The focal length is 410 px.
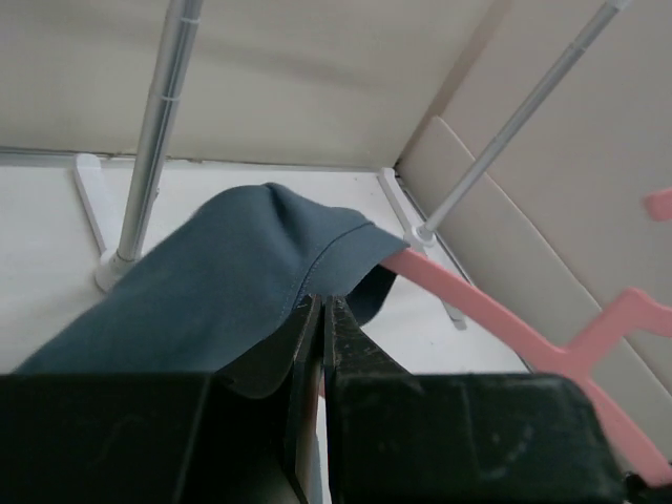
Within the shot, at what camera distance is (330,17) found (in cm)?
59.8

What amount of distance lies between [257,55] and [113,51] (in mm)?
188

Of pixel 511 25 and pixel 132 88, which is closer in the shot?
pixel 132 88

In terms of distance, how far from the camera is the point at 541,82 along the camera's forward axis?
0.563 m

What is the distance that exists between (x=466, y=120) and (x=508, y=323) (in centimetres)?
71.0

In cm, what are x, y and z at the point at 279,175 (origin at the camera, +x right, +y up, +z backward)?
(-10.7, 14.8, -74.4)

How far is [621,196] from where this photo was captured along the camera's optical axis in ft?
2.106

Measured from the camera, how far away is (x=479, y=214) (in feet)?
2.745

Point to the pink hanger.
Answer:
[494, 313]

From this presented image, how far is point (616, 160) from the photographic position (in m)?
0.642

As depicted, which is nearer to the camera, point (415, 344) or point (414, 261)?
point (414, 261)

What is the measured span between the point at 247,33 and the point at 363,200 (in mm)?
369

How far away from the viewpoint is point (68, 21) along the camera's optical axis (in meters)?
0.451

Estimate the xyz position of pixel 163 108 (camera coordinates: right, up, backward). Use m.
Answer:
(-0.140, 0.119, -0.326)

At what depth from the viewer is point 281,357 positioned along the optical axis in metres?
0.088

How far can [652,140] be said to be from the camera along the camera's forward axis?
60.3cm

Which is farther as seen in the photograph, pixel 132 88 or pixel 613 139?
pixel 613 139

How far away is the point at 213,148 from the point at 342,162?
0.291m
